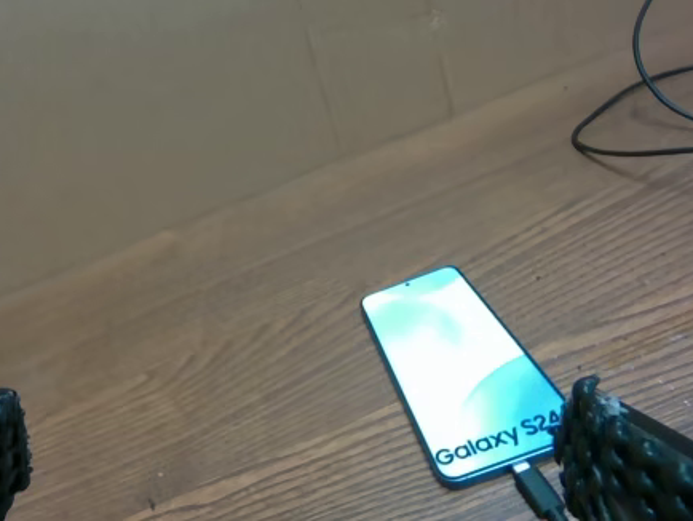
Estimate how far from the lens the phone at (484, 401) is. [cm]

~27.5 centimeters

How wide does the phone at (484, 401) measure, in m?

~0.075 meters

